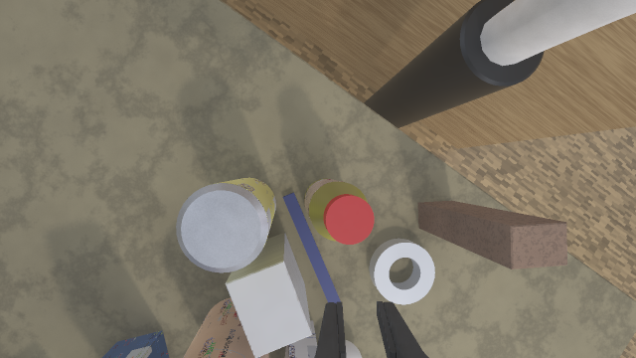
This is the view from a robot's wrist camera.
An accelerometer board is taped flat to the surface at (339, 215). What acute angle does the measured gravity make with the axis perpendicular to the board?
0°.

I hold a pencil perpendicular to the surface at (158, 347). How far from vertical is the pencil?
90°.

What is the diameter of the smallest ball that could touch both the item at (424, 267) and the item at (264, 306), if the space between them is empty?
6.7 centimeters.

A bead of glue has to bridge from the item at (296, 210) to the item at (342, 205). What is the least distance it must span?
0.4 centimeters.

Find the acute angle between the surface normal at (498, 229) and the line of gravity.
90°.

